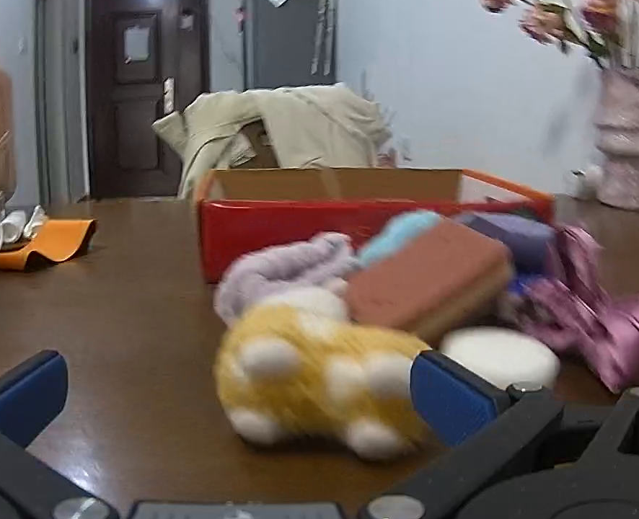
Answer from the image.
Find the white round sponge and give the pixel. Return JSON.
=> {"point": [503, 355]}
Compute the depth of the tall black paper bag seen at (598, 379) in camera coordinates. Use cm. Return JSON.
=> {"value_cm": null}
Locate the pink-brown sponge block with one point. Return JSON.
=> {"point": [431, 283]}
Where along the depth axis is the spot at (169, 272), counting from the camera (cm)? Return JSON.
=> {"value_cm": 47.6}
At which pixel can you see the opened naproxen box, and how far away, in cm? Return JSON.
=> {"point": null, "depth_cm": null}
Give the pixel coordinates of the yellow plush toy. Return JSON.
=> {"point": [316, 377]}
